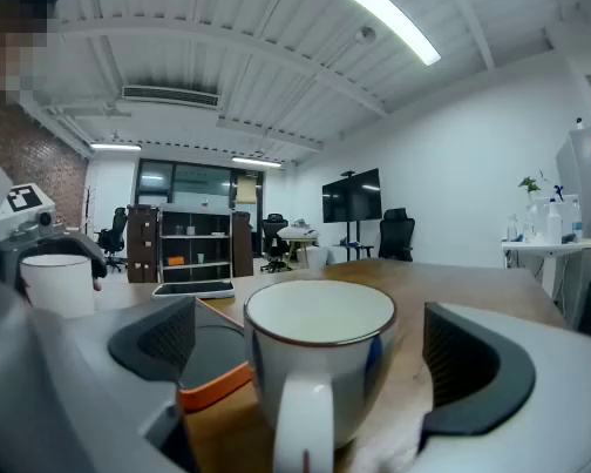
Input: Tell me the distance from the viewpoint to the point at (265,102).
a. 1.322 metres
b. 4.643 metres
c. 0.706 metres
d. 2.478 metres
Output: d
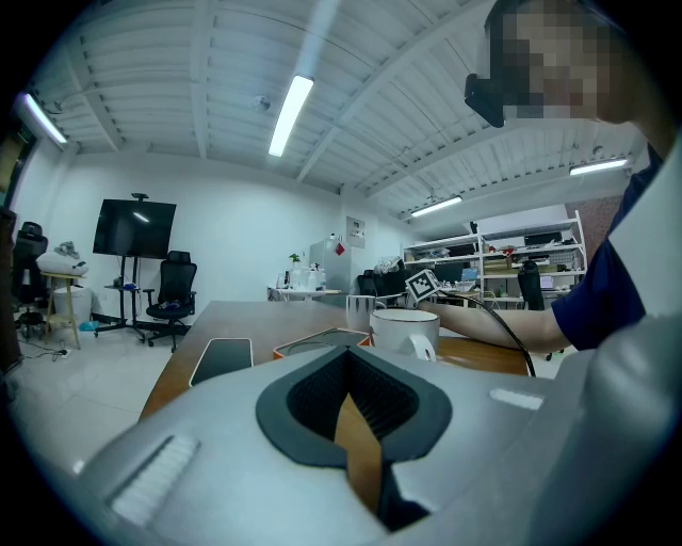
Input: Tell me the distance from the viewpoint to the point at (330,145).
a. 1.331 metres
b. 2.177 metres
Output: b
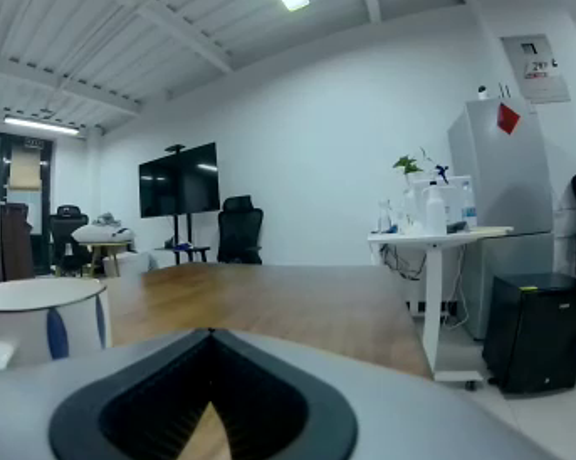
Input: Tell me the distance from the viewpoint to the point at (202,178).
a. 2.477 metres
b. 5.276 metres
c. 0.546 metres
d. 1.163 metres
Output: a
